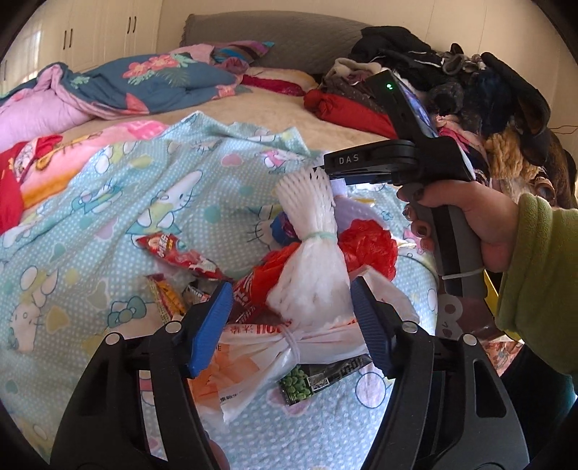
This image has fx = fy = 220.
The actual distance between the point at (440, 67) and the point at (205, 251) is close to 1122 mm.
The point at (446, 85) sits 567 mm from the camera.
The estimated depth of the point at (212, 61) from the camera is 1076 mm.
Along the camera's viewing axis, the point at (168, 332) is 69 mm out.
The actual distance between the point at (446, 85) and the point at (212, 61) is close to 1336 mm.
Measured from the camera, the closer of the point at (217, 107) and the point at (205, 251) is the point at (205, 251).
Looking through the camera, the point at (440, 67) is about 603 mm away.
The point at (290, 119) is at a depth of 641 mm.
